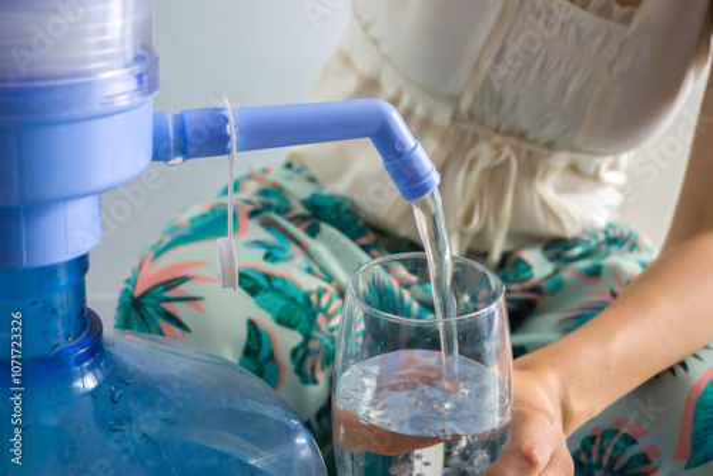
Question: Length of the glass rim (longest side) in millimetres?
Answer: 69

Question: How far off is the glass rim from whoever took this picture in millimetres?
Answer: 503

